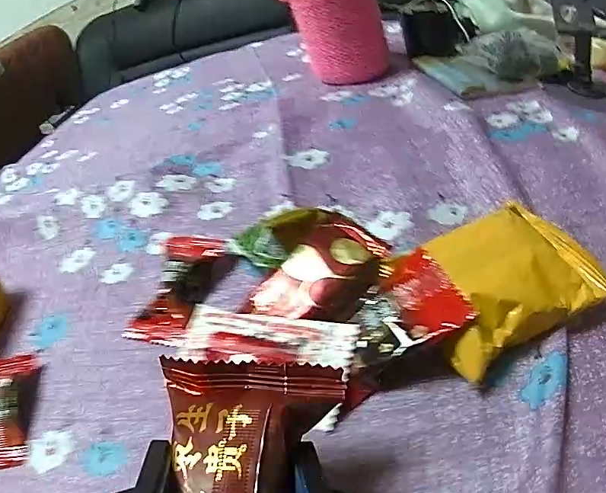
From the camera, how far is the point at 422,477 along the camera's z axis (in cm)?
13.0

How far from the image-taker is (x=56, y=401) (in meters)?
0.185

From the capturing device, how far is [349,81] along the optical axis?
1.355ft

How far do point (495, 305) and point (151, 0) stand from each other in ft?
5.222

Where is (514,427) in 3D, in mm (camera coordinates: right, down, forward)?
(72, 55, 135)

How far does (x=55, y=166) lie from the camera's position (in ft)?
1.468

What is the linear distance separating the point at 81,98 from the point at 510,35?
1.553 meters

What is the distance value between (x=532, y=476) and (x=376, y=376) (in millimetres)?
65

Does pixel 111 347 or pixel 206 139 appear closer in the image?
pixel 111 347

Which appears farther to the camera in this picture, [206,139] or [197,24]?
[197,24]

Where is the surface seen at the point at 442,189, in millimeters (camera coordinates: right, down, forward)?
(76, -33, 248)

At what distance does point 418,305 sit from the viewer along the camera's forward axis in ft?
0.512

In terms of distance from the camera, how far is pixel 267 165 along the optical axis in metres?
0.302

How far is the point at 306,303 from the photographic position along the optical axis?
0.594 feet

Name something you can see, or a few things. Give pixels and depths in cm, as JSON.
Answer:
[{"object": "large yellow pouch", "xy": [518, 291], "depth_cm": 15.1}, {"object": "glossy red packet", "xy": [313, 268], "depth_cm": 18.8}, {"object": "pink knitted-sleeve flask", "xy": [336, 9], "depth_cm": 36.5}, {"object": "white-and-red sachet", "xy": [275, 340], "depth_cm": 16.8}, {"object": "dark red sweet wrapper", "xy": [237, 489], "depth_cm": 9.2}, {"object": "red-ended dark sweet", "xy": [183, 291], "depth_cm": 21.3}]

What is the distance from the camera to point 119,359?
0.655ft

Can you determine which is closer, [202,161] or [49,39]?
[202,161]

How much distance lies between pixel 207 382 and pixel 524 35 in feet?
1.269
